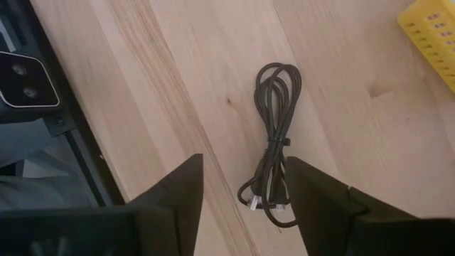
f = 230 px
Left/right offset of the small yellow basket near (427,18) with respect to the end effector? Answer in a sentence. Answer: Lining my fingers up with the small yellow basket takes a sideways move of 13.2 centimeters to the right.
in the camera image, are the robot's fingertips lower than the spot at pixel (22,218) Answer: No.
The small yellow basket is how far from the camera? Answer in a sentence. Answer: The scene depth at the small yellow basket is 16.4 centimeters.
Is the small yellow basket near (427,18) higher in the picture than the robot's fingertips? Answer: Yes.
